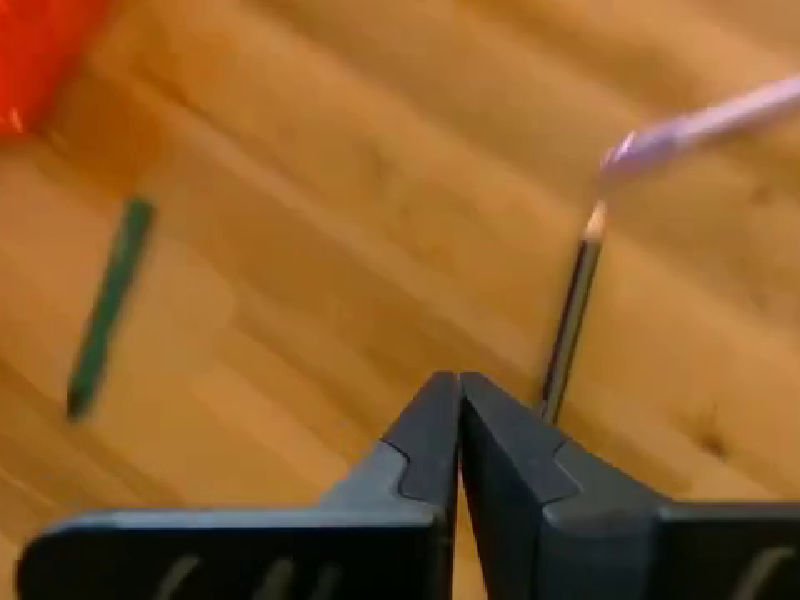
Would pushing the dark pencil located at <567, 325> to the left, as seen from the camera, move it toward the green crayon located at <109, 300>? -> Yes
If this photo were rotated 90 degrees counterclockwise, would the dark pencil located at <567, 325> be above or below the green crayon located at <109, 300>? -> Above
